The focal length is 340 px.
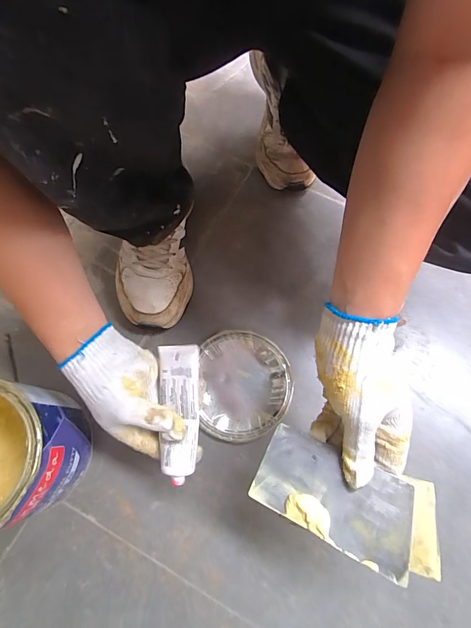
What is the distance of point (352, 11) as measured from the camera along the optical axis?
11.94 inches

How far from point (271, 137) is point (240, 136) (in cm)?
10.2

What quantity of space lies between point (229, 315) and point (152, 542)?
12.36 inches

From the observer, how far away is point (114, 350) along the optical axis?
36.5 cm

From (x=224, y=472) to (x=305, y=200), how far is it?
45.7 centimetres

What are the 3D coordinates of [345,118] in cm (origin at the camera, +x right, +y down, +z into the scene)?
(12.1, -21.5, 38.0)

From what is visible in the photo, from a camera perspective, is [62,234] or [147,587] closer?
[62,234]

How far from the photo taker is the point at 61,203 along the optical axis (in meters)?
0.28

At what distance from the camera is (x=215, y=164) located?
61.9 centimetres

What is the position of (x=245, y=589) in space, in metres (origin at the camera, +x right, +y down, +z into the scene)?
(0.012, 0.334, 0.418)

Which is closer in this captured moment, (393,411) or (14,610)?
(393,411)

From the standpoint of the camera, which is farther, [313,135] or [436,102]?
[313,135]

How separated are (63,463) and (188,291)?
0.900 feet

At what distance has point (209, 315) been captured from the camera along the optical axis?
0.53m

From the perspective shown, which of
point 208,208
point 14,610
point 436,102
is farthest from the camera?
point 208,208

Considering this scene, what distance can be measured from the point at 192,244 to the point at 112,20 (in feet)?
1.27

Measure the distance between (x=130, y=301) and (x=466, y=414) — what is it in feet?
1.64

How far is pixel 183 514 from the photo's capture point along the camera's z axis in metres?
0.45

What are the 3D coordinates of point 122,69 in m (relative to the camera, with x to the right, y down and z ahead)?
(-0.064, -0.139, 0.196)

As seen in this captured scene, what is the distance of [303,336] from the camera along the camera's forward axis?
0.52m

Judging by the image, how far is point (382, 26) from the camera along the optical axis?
0.30 m

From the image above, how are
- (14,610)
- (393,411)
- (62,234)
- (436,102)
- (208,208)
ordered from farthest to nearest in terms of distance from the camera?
(208,208)
(14,610)
(62,234)
(393,411)
(436,102)

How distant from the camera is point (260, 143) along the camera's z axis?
59.7 centimetres
